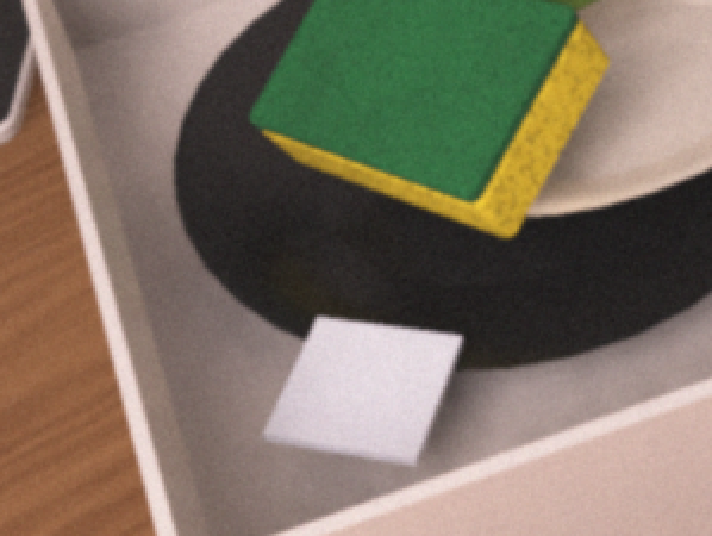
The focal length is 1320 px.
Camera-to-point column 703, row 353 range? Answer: About 0.39m
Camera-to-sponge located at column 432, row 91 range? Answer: About 0.38m
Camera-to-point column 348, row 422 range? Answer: About 0.36m
